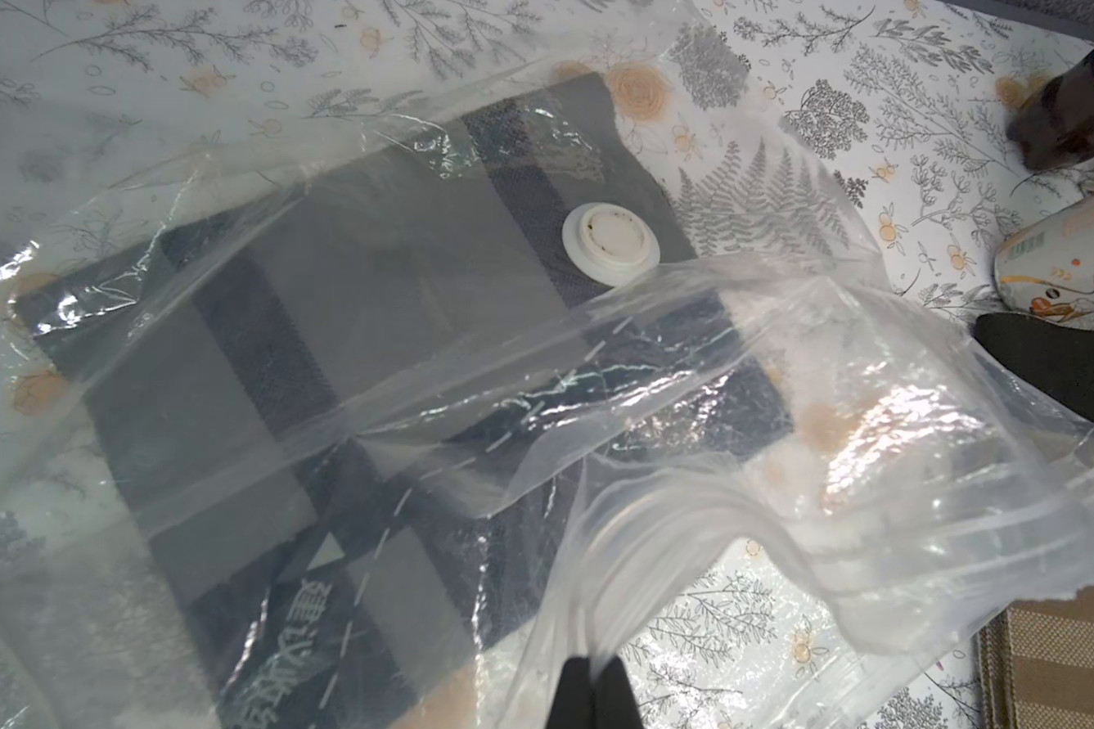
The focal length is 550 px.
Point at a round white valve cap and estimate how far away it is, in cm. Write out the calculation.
Position in the image: (612, 244)
Opposite edges: (584, 204), (633, 280)
Apparent span = √((633 - 584)² + (280 - 204)²) = 90 px
Real span ≈ 5.1 cm
Distance from the camera = focal length · real span / apparent span = 550 · 5.1 / 90 = 31.2 cm
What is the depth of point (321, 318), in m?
0.279
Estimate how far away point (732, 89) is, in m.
0.380
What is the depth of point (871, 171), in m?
0.394
